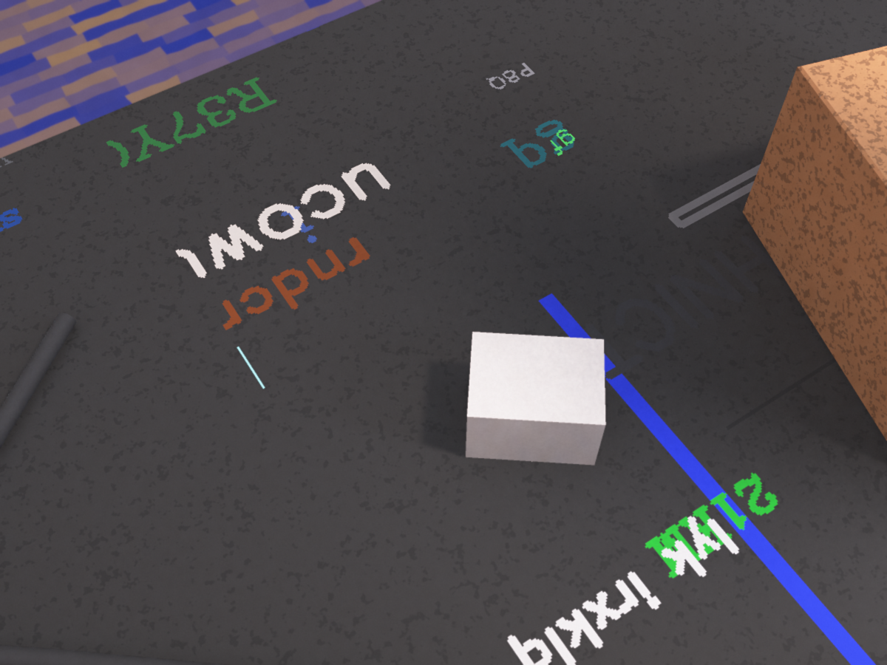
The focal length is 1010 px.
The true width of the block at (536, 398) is 1.5 inches.
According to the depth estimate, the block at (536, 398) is 11.3 inches from the camera.
